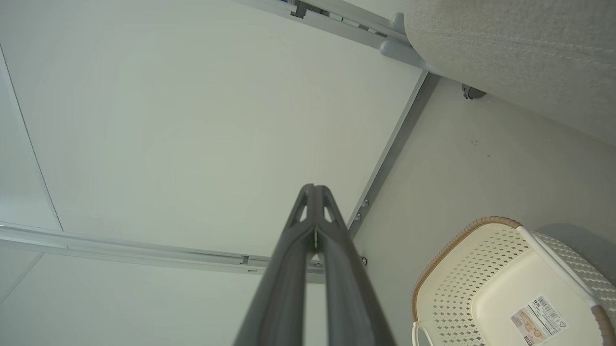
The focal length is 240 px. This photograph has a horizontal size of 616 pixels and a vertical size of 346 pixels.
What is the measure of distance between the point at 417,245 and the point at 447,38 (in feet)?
1.947

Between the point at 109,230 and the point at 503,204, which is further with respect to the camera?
the point at 109,230

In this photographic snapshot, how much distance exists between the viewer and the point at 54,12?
0.542m

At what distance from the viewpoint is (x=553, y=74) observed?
17.3 centimetres

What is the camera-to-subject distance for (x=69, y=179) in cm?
79.1

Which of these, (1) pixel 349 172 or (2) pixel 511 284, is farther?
(1) pixel 349 172

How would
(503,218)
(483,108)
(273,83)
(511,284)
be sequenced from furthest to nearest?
(273,83), (483,108), (511,284), (503,218)

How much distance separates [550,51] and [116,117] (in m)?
0.930

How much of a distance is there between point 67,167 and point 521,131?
128.7 centimetres

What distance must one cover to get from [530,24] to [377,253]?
2.782ft

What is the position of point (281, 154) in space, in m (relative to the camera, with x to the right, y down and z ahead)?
(-0.088, -0.061, 0.824)

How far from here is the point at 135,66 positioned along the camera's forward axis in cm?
63.3

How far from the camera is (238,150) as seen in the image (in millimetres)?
802

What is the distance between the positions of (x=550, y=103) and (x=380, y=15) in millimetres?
552

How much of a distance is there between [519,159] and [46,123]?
124.8cm

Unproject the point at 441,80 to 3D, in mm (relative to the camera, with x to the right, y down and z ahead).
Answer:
(421, -289, 728)

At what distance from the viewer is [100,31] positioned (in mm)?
579

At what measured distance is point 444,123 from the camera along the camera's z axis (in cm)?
68.5

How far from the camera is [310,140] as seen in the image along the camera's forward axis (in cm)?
80.5

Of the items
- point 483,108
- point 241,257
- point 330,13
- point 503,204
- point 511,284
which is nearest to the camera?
point 511,284

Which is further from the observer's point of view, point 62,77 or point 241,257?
point 241,257

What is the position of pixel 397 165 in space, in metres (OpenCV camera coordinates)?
(0.340, -0.028, 0.879)

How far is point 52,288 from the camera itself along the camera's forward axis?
0.731 meters
